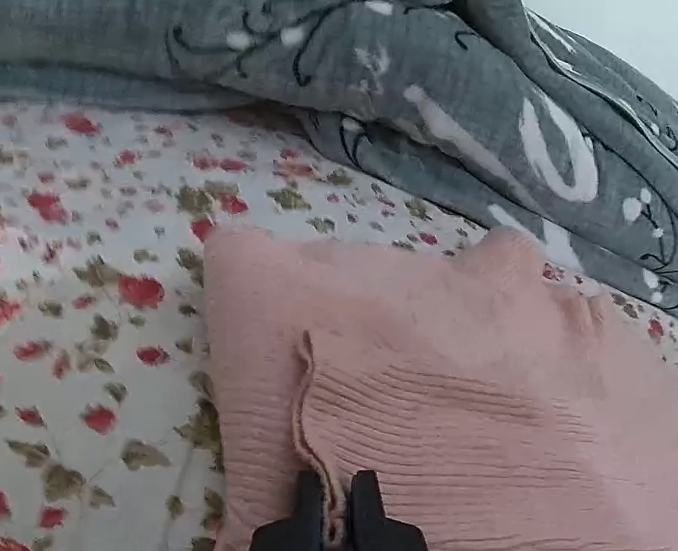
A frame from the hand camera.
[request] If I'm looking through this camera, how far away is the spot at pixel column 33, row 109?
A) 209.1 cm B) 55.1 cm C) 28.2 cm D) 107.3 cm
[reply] C)
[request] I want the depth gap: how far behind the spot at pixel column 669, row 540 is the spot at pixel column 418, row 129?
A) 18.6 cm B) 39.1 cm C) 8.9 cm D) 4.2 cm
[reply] A)
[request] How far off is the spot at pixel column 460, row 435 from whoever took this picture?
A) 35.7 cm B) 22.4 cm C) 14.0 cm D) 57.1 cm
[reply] C)
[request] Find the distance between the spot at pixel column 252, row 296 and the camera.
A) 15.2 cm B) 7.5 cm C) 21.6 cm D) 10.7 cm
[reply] A)
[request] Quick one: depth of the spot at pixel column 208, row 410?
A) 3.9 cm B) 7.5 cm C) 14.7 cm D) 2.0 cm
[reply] C)
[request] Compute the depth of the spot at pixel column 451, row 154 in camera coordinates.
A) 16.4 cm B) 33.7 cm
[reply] B)
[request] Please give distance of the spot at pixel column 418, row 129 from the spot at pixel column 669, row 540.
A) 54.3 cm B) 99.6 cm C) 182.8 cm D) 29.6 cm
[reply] D)
